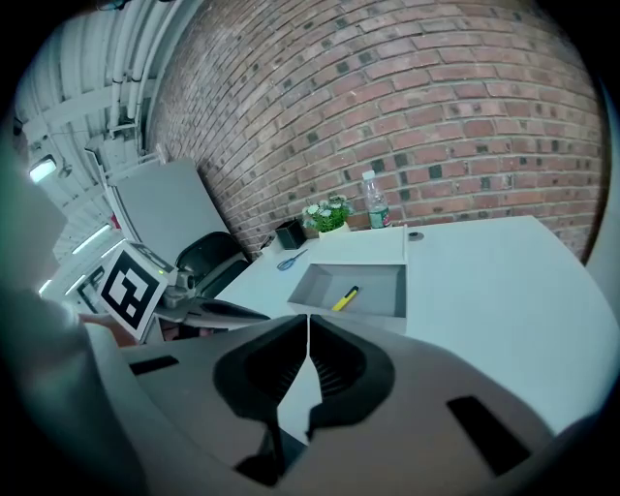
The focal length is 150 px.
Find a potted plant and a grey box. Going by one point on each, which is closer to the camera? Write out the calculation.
Potted plant: at (325, 216), depth ≈ 47.8 cm
Grey box: at (382, 294), depth ≈ 28.5 cm
Compare the depths: 28.5 < 47.8
Closer: grey box
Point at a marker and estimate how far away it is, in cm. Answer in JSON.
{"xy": [354, 290], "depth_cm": 31.4}
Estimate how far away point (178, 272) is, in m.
0.142
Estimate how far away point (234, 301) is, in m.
0.492
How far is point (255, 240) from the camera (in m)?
0.979
